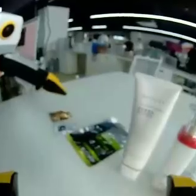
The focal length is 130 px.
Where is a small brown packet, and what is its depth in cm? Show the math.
Position in the image: (60, 115)
Edges: (50, 118), (70, 113)
Span in pixels = sqrt((70 - 50)^2 + (118 - 113)^2) = 21 px
Physical span ≈ 6.5 cm
Depth = focal length * physical span / span in pixels = 130 * 6.5 / 21 = 40.2 cm
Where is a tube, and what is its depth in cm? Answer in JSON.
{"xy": [149, 123], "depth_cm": 16.2}
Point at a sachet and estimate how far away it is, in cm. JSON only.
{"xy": [98, 140], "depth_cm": 31.3}
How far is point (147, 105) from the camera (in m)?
0.157
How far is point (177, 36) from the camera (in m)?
3.195
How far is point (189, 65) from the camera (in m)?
2.762
